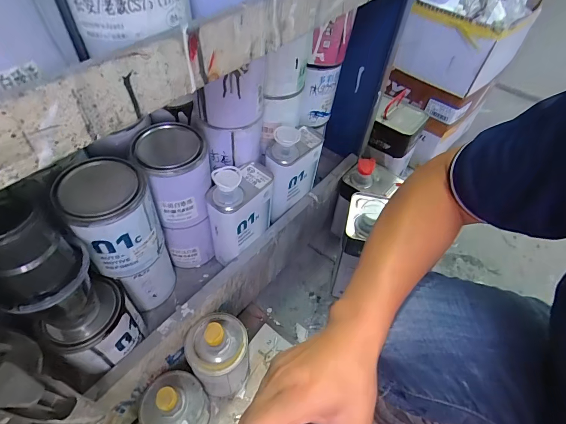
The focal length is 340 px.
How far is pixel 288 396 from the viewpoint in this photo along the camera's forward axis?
26.2 cm

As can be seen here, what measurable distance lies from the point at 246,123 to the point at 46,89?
1.013 feet

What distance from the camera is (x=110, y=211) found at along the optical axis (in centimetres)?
38.4

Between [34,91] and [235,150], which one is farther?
[235,150]

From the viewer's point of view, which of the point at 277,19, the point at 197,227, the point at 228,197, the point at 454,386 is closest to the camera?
the point at 277,19

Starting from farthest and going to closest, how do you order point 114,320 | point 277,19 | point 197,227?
point 197,227
point 114,320
point 277,19

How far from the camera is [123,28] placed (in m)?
0.250

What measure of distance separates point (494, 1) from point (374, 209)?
573 millimetres

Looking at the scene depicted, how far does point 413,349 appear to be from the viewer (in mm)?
345

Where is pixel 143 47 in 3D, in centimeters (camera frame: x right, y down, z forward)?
(-9.4, -11.1, 22.6)

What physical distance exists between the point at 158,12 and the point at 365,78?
0.498m

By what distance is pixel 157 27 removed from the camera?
0.257m

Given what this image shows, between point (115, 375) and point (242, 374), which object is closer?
point (115, 375)

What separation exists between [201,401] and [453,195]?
0.502 meters

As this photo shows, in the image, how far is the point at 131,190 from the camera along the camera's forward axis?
1.305 ft

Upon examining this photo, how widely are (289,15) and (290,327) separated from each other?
613mm

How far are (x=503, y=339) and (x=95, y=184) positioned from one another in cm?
49.1

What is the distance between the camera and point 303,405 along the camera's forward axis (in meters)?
0.259

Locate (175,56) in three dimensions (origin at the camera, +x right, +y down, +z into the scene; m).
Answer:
(-0.080, -0.116, 0.250)

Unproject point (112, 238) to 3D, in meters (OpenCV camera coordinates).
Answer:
(-0.205, 0.032, 0.405)

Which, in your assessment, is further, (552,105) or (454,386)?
(454,386)

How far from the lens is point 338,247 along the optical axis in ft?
2.872

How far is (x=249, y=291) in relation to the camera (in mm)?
719
